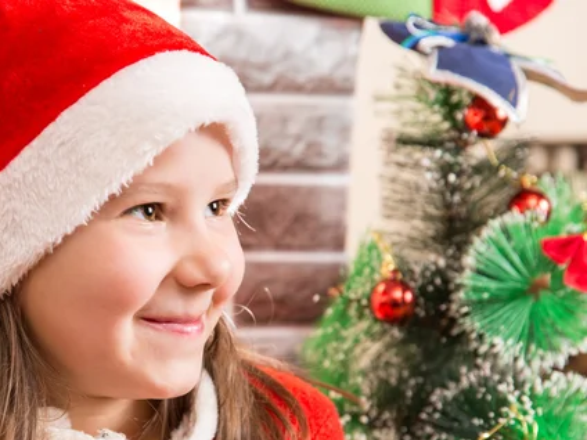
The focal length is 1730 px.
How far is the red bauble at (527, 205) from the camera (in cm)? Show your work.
Edge pixels: (510, 200), (550, 213)
Actual span: about 2.7 cm
Apparent span = sqrt((550 - 510)^2 + (213 - 200)^2) = 42 px
Distance = focal length * actual span / apparent span = 1730 * 2.7 / 42 = 111.2 cm
